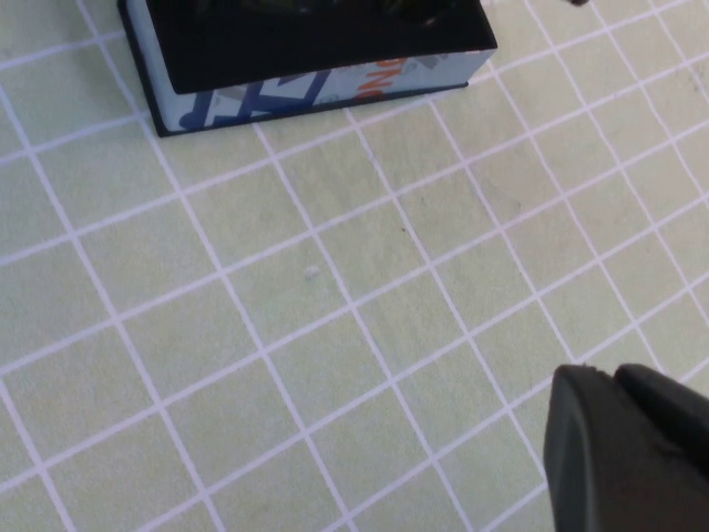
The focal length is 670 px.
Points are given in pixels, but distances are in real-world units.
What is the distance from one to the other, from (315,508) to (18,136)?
0.201m

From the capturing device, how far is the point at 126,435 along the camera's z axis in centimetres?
26.8

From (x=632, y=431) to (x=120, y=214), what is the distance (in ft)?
0.803

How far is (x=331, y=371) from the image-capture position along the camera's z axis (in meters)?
0.301

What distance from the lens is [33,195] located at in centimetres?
28.0

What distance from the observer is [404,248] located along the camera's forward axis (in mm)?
330

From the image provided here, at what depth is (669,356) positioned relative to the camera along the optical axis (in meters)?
0.366

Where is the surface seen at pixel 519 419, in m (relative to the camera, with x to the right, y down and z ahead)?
(0.082, 0.070, 0.326)

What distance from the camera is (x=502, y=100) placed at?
375 millimetres

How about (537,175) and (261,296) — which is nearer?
(261,296)

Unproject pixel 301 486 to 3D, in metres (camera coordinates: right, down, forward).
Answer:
(-0.021, 0.089, 0.284)

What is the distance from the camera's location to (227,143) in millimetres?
315

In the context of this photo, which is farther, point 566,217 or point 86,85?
point 566,217

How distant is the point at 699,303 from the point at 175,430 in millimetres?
295

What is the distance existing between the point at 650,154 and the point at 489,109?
108 mm

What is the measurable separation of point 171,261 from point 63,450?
0.087m

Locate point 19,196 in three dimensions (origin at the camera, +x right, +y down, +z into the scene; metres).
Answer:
(-0.137, -0.033, 0.279)

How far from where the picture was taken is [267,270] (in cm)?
30.4

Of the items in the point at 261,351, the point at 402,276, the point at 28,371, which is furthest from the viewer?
the point at 402,276

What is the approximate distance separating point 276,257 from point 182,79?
0.283ft

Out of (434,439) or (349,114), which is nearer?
(434,439)

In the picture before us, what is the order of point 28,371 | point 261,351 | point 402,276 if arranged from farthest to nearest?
point 402,276 > point 261,351 > point 28,371

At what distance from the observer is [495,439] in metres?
0.319
